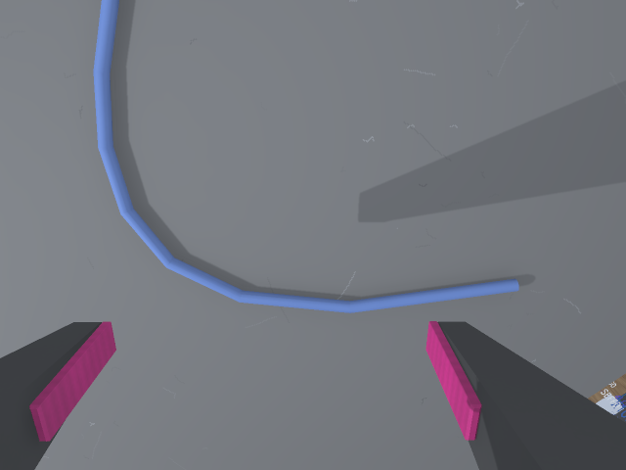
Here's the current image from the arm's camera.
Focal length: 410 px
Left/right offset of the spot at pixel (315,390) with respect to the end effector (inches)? 0.5in to the right
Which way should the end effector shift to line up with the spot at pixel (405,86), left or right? right
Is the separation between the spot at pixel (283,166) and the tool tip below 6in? yep
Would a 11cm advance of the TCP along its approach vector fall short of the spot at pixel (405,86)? nope
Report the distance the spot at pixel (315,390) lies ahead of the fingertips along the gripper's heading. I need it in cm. about 4.6cm
